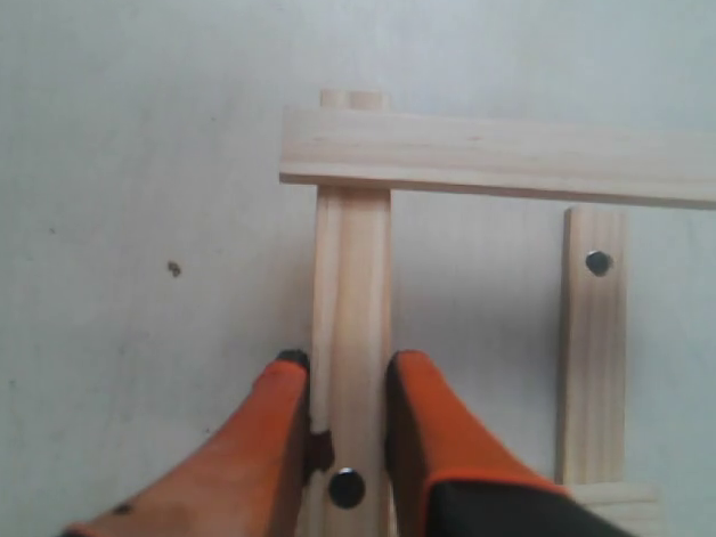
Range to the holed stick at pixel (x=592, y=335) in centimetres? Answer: approximately 17.8cm
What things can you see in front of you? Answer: I can see several pale wooden sticks, my orange and black gripper fingers, and a light grey surface.
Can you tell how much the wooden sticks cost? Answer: No, I can't tell the price of the sticks from a photo.
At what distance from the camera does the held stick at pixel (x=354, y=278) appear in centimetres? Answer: approximately 10.8cm
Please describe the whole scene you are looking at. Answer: I am looking down at a light grey surface with a few small dark specks on it. A pale wooden stick runs between my orange and black fingers, and another stick lies across its far end. More pale wood is on the right, including a shorter piece with a dark round spot near its end.
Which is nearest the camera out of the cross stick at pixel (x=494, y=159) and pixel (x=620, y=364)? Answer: the cross stick at pixel (x=494, y=159)
